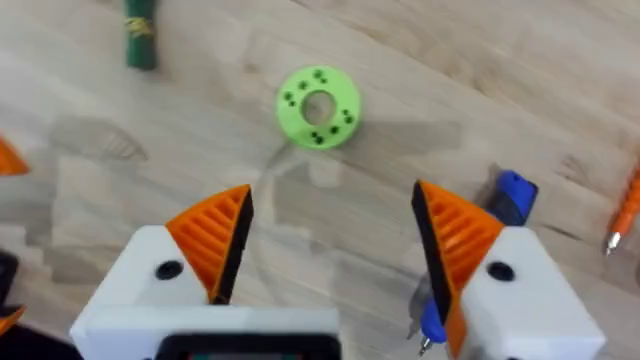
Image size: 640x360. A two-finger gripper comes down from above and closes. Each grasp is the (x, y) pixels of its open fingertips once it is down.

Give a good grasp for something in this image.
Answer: [[269, 98], [317, 109]]

